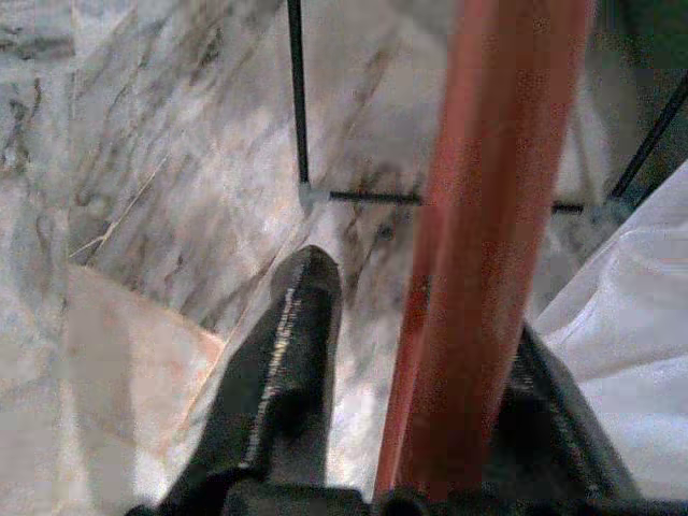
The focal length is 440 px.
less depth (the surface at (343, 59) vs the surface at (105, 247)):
The surface at (105, 247).
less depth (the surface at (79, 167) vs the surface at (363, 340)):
The surface at (363, 340).
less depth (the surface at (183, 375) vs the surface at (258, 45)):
The surface at (183, 375).
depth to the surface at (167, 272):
79.0 centimetres.
